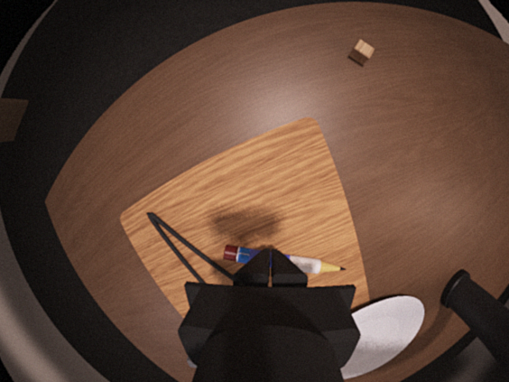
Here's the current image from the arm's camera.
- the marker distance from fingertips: 44 mm
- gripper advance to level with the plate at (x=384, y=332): 43 mm
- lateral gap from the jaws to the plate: 212 mm to the right
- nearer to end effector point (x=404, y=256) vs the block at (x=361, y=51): point (x=404, y=256)
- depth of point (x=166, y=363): 294 mm
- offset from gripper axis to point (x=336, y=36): 78 mm to the right, then 255 mm up
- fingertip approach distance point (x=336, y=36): 33 mm
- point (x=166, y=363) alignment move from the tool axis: 238 mm to the left, then 314 mm down
